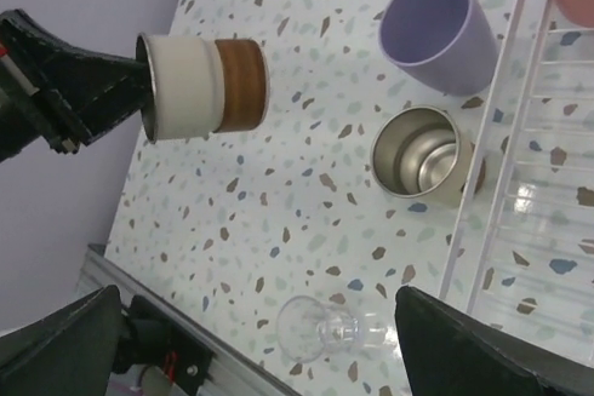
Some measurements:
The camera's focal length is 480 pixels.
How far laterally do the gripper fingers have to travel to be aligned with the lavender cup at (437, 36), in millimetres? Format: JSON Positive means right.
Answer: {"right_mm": 159}
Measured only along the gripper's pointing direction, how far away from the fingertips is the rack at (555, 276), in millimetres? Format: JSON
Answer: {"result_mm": 138}
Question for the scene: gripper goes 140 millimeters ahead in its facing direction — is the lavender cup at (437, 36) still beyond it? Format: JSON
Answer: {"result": true}
